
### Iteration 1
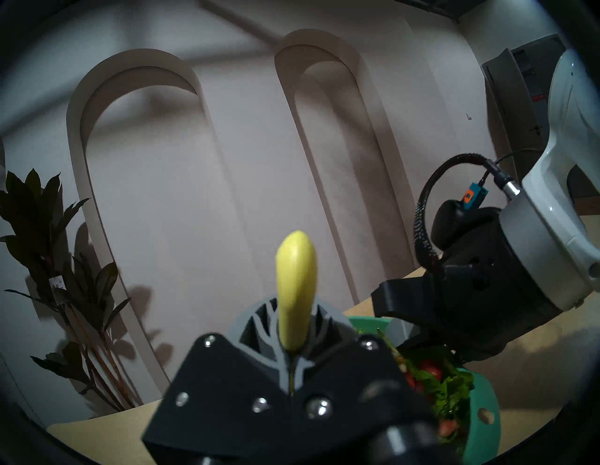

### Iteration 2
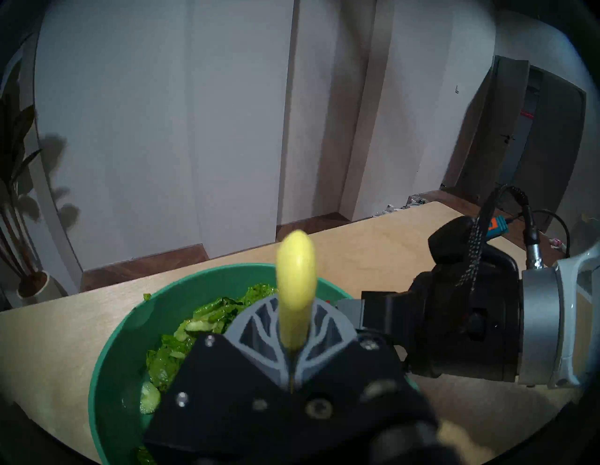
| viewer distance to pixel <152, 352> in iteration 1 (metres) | 1.23 |
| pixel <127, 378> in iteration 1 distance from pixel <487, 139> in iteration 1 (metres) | 4.28 |
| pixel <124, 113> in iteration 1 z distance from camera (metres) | 1.24 |
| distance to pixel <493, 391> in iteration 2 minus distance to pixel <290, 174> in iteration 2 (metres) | -1.52 |
